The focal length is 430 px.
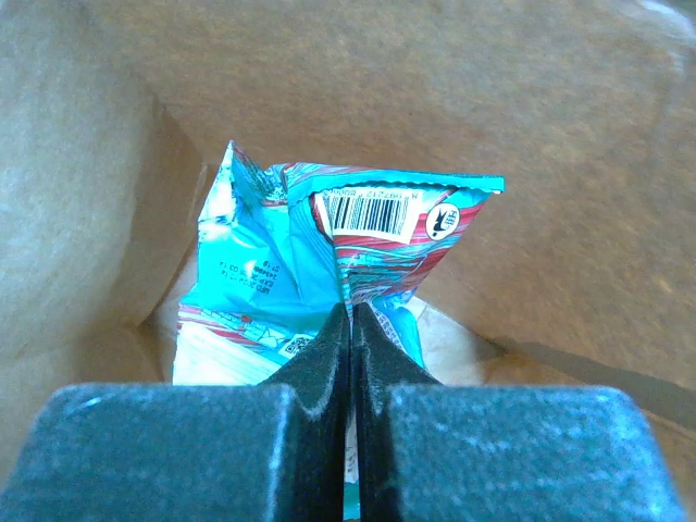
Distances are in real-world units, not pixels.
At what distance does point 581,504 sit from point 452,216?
0.098 m

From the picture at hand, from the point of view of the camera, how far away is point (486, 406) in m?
0.034

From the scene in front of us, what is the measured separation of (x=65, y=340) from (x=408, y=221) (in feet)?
0.891

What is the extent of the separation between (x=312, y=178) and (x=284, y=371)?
0.061 m

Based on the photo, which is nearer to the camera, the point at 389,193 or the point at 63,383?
the point at 389,193

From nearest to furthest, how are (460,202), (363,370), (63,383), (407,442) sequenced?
(407,442) < (363,370) < (460,202) < (63,383)

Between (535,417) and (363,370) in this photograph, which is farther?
(363,370)

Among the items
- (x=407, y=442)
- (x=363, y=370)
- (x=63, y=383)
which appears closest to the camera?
(x=407, y=442)

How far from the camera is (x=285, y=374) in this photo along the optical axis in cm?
8.7

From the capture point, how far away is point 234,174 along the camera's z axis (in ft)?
0.456

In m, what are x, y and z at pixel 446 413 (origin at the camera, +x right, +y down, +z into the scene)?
(0.007, 0.011, 0.033)

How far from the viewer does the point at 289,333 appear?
155 mm

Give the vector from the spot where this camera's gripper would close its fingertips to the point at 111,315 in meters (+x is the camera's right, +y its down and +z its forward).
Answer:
(-0.174, 0.019, 0.154)

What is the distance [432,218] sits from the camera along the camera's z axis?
120mm

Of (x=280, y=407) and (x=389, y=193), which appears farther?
(x=389, y=193)

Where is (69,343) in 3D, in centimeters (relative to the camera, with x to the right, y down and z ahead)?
(-19.2, 5.1, 28.4)

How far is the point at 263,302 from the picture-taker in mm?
150

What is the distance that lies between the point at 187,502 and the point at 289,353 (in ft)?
0.411

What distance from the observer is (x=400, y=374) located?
0.085m

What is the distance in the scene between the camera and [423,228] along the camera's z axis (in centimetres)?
12.1

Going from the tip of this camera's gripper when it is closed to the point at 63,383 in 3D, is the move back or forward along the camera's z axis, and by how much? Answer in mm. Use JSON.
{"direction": "forward", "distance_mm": 120}

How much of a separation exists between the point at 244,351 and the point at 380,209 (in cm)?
7.5

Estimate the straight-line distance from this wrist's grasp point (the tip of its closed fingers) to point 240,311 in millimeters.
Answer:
40

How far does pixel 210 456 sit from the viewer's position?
0.031 metres

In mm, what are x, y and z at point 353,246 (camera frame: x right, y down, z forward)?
(0, -6, 124)

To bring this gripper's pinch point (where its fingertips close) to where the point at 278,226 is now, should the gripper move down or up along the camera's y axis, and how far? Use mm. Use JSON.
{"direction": "up", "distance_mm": 29}
